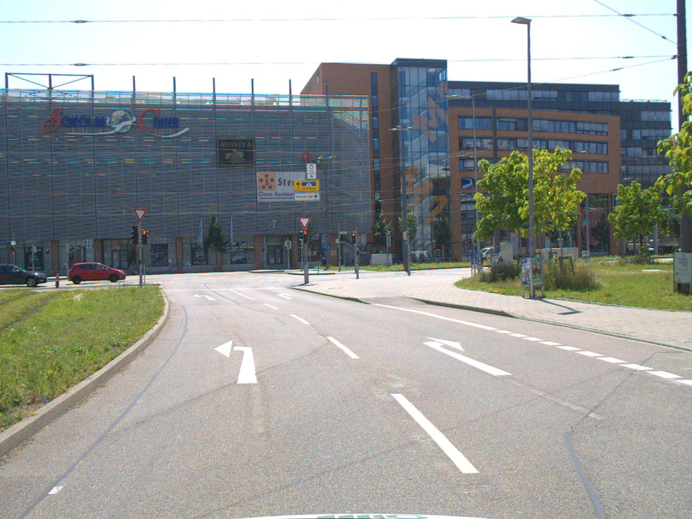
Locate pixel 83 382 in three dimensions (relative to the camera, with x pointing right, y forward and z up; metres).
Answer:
(-3.10, 8.20, -1.38)

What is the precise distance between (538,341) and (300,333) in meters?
4.95

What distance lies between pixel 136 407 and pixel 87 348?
464 centimetres

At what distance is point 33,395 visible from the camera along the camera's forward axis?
25.1 ft

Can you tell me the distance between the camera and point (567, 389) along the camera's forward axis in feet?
26.7

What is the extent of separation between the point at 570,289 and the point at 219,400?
18937mm

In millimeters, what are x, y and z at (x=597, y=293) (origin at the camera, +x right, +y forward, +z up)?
(7876, 21957, -1014)

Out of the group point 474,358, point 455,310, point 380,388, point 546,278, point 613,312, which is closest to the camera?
point 380,388

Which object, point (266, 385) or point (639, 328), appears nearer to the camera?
point (266, 385)

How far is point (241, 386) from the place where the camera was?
8674 millimetres

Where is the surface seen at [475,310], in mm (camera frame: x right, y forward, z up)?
(3831, 20706, -1446)

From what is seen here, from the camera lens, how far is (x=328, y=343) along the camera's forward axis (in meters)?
13.1

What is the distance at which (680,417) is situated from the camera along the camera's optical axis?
21.9ft

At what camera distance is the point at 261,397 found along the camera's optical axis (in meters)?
7.81

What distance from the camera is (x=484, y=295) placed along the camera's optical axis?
81.7 feet

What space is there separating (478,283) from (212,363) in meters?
20.4

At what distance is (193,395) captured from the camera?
26.2 feet

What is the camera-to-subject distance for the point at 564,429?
619cm

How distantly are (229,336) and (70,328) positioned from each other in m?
3.69

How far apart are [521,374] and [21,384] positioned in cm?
626

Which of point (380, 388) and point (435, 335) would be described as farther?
point (435, 335)

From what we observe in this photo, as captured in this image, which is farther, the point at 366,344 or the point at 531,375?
the point at 366,344

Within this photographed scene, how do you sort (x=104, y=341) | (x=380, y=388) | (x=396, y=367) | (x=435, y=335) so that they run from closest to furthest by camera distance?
1. (x=380, y=388)
2. (x=396, y=367)
3. (x=104, y=341)
4. (x=435, y=335)
